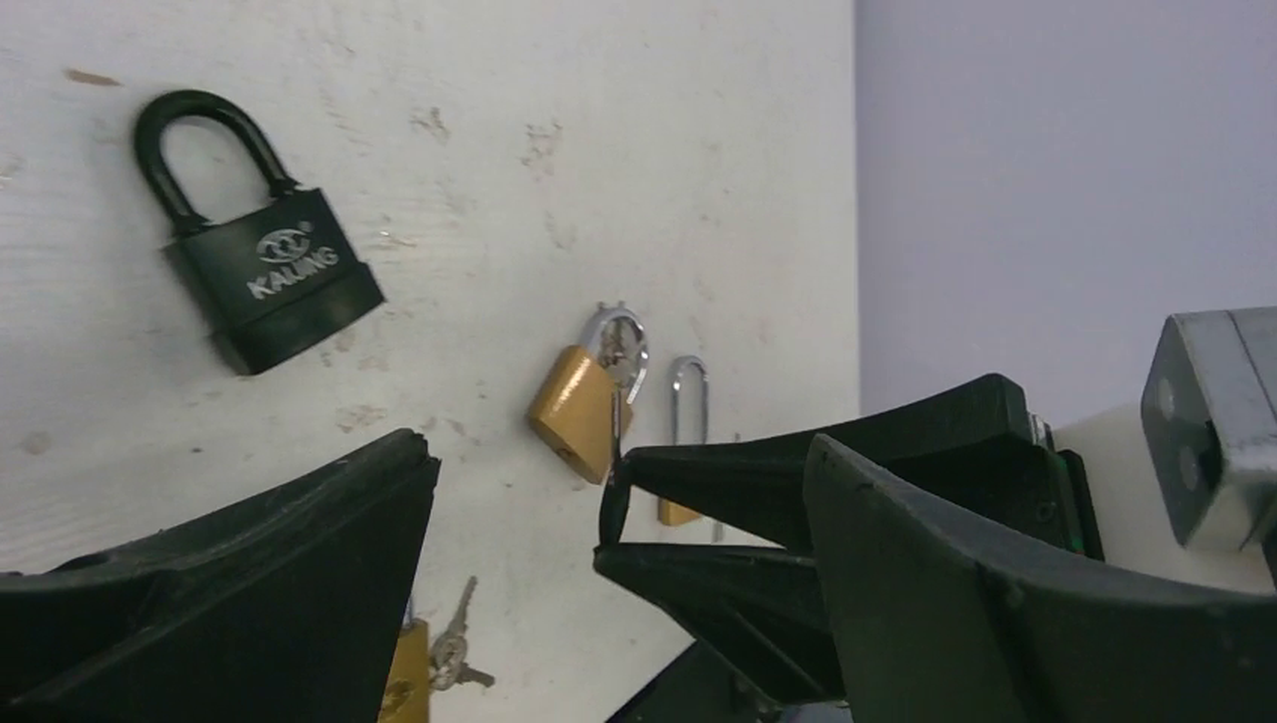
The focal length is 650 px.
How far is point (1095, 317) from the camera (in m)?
0.678
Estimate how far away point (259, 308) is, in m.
0.212
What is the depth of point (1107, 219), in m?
0.662
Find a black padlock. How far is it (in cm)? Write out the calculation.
Position in the image: (277, 277)
Opposite edges: (172, 92), (314, 344)
Apparent size = sqrt((314 - 172)**2 + (344 - 92)**2) = 289 px
Real size ~ 8.9 cm
Depth = focal length * real size / apparent size = 650 * 8.9 / 289 = 20.0 cm
